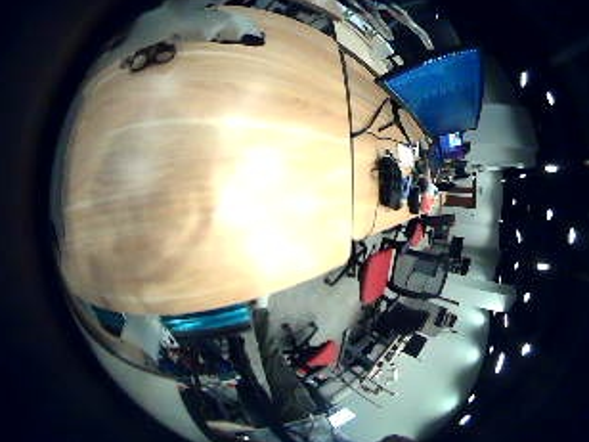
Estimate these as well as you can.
If you measured from the camera, how much farther would the spot at column 377, row 134 be than the spot at column 201, row 192 in inches? 10.0
If you measured from the camera, how much farther would the spot at column 387, row 201 be than the spot at column 347, row 245 in inches? 3.8
If you measured from the camera, how much farther would the spot at column 312, row 324 be than the spot at column 370, row 286 in inches? 18.3
